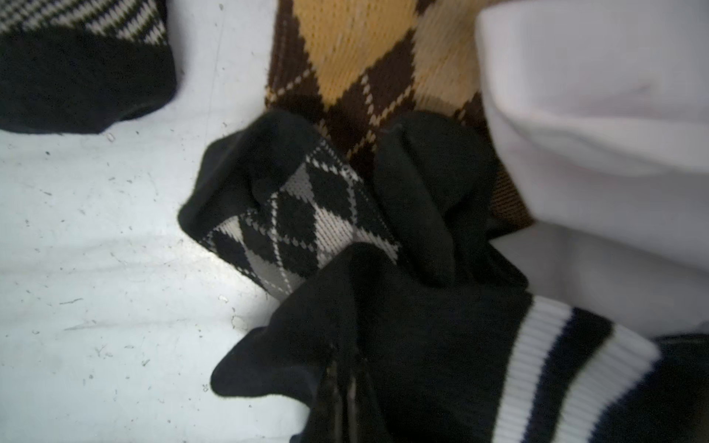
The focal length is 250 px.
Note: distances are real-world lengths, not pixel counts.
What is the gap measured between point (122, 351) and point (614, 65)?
230 mm

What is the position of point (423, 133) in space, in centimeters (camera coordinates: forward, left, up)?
(7.5, -2.4, 2.5)

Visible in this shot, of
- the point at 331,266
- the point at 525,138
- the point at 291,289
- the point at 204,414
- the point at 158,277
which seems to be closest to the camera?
the point at 525,138

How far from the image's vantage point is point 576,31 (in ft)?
0.199

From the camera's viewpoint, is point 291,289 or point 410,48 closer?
point 410,48

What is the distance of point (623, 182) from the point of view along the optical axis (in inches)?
2.51

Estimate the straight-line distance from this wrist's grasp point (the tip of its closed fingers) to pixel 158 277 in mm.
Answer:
103

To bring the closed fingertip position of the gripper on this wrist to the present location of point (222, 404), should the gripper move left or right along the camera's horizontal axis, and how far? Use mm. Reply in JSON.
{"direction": "left", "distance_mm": 73}

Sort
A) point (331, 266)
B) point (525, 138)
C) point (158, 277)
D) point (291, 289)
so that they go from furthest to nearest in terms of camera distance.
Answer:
point (158, 277)
point (291, 289)
point (331, 266)
point (525, 138)

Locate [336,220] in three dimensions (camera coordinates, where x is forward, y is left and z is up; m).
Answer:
(0.090, 0.003, 0.000)

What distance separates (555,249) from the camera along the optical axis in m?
0.089

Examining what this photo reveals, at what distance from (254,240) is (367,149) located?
0.054m

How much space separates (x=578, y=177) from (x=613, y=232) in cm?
1.9

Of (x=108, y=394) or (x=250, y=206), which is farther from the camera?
(x=108, y=394)

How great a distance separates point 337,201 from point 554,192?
0.066 meters

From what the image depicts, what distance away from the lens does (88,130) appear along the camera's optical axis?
9.5 cm

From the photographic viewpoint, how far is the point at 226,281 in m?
0.127

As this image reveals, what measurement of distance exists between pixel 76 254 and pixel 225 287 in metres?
0.074

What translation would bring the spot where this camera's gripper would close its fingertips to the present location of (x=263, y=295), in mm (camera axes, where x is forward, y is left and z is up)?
(34, 43, 14)

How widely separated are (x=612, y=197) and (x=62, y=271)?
0.740ft

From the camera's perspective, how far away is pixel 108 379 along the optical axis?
0.467 feet

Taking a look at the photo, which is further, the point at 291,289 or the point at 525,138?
the point at 291,289

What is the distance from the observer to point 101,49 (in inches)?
3.33

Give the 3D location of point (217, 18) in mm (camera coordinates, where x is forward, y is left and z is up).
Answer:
(100, 51, 76)

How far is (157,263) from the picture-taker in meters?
0.125

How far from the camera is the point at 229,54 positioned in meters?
0.103

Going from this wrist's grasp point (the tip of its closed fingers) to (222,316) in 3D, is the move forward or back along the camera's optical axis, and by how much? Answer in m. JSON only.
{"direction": "forward", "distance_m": 0.037}
